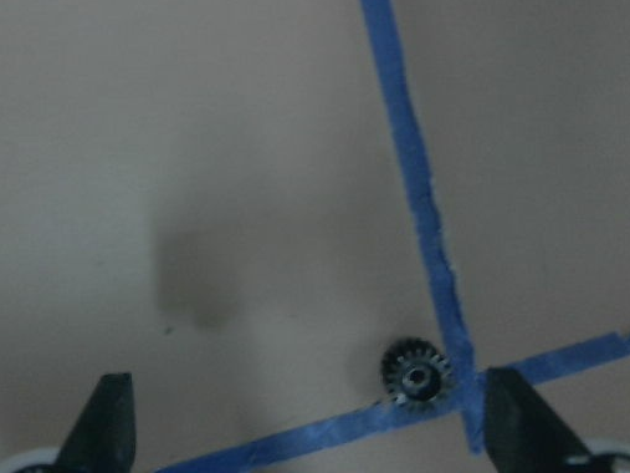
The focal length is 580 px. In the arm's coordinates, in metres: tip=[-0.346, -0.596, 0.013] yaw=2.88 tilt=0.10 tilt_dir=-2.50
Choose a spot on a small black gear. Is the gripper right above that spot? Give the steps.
Small black gear: pixel (415, 372)
Going straight down, the gripper lands at: (292, 344)
Offset right in the picture ≈ 0.041 m
Offset up in the picture ≈ -0.011 m
Picture right, in the arm's axes = (cos(yaw), sin(yaw)) = (cos(2.88), sin(2.88)) = (-0.966, 0.259)
Picture up, in the arm's axes = (-sin(yaw), cos(yaw)) = (-0.259, -0.966)
Move = offset right × picture right + offset up × picture up = 0.041 × (-0.966, 0.259) + (-0.011) × (-0.259, -0.966) = (-0.037, 0.021) m
Target = tip + move = (-0.346, -0.596) + (-0.037, 0.021) = (-0.383, -0.575) m
Distance to move = √((-0.037)² + 0.021²) = 0.043 m
Lined up (within 0.02 m)? 0.043 ≥ 0.02, so no
